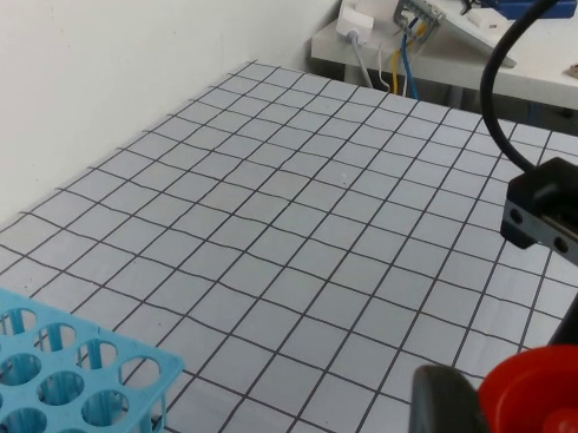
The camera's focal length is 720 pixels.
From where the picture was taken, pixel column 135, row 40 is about 0.748 m away.
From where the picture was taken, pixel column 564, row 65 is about 1.018 m away.
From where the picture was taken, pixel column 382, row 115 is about 0.935 m away.
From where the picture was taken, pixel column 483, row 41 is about 1.012 m away.
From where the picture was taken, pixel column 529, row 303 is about 0.615 m away.
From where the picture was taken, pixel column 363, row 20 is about 1.107 m away.
